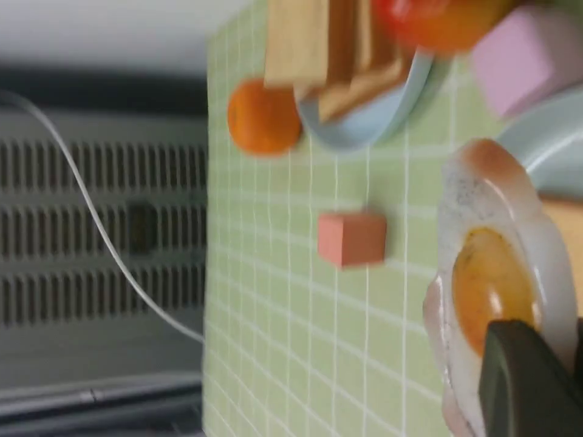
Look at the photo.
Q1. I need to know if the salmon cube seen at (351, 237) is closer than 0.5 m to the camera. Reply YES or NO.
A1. YES.

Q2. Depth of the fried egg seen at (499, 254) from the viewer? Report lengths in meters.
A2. It's roughly 0.112 m from the lens.

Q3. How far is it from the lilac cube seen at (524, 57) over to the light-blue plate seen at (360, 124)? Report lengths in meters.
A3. They're about 0.183 m apart.

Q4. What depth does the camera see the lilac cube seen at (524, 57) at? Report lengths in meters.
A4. Depth: 0.221 m.

